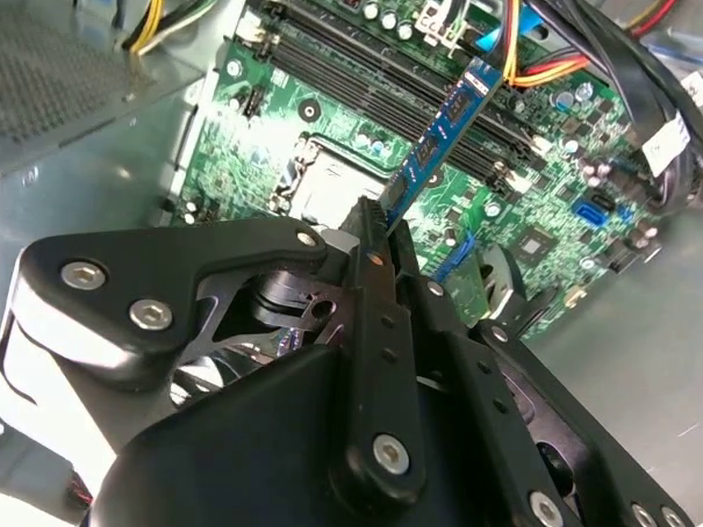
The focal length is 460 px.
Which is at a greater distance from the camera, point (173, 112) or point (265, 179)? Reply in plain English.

Of point (173, 112) and point (265, 179), the one with the larger depth is point (265, 179).

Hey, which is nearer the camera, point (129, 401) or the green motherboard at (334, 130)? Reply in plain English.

Between point (129, 401) and the green motherboard at (334, 130), the one closer to the camera is point (129, 401).

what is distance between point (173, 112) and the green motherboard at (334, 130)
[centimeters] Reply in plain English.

The straight-line distance between point (173, 112) and the green motherboard at (334, 130) is 8.2 cm.

